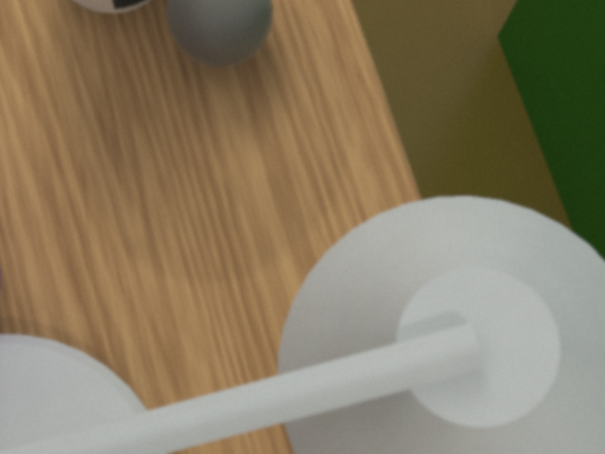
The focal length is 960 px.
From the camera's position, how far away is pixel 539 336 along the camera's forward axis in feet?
0.795

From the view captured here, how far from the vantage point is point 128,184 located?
494 millimetres

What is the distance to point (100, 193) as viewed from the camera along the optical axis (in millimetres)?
492

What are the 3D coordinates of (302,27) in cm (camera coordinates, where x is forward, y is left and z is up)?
(52.3, 0.0, 10.8)

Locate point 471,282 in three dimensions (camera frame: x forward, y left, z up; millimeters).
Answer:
(247, -43, -14)

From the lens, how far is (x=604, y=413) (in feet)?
0.910

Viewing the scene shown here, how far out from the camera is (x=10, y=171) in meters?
0.492

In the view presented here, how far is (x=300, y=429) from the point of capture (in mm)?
319

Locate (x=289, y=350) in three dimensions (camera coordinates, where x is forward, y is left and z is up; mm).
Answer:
(327, 4, -42)

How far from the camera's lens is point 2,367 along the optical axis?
0.447m

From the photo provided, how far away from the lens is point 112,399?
44.6 cm

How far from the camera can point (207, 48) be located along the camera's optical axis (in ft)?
1.561
